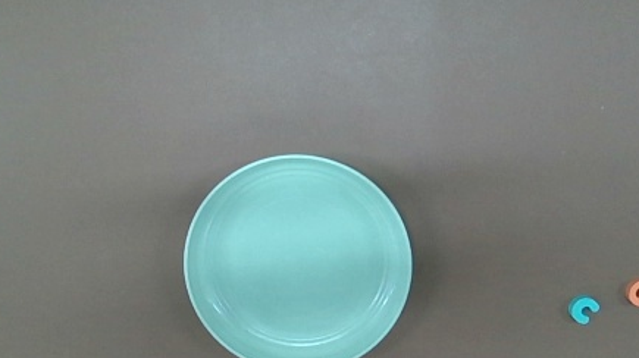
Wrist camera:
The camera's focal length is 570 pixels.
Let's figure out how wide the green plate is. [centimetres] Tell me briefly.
I'd estimate 19.7 cm.
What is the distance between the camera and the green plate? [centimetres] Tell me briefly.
Maybe 51.2 cm.
